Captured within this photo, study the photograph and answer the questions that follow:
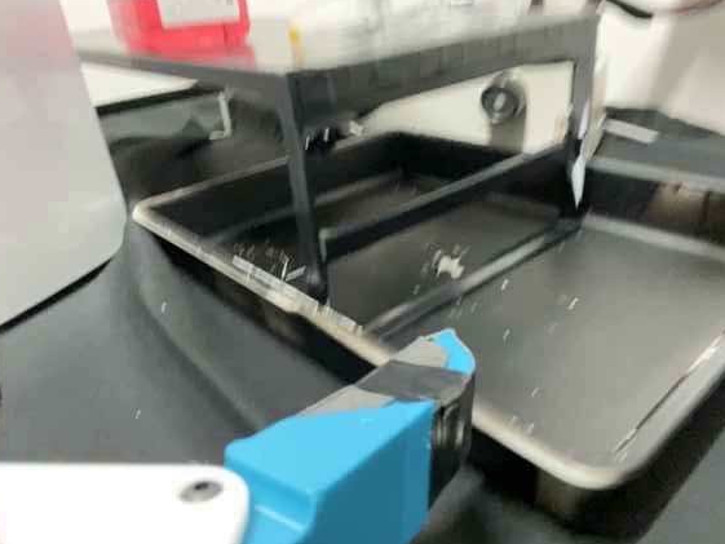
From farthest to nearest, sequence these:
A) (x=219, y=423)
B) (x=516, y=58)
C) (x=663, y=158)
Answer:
(x=663, y=158)
(x=516, y=58)
(x=219, y=423)

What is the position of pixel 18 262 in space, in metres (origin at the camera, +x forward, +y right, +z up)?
(0.380, -0.219, 0.005)

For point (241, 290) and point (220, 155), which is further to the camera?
point (220, 155)

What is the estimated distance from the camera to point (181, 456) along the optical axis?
26.1 centimetres

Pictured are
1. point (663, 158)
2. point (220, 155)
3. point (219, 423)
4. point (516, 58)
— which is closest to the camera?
point (219, 423)

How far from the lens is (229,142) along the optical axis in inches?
30.43

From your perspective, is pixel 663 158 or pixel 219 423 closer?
pixel 219 423

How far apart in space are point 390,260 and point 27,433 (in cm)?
24.3

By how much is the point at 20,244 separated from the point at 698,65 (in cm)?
66.0

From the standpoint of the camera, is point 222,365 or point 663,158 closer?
point 222,365

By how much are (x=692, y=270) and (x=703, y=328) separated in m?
0.066

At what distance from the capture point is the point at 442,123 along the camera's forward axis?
2.024ft

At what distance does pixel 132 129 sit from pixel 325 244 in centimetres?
61.1

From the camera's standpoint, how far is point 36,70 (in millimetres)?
372

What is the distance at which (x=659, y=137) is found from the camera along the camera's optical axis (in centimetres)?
58.6

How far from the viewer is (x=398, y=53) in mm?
271

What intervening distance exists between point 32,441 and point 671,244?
398 millimetres

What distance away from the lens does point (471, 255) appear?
1.365 feet

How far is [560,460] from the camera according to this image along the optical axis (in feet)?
0.606

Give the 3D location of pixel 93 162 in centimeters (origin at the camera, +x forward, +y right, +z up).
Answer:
(41.6, -18.8, 7.7)

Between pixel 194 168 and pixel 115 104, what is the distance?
0.179 metres

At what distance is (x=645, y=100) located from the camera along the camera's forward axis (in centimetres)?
67.1

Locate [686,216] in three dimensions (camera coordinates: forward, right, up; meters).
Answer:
(0.386, 0.217, 0.037)
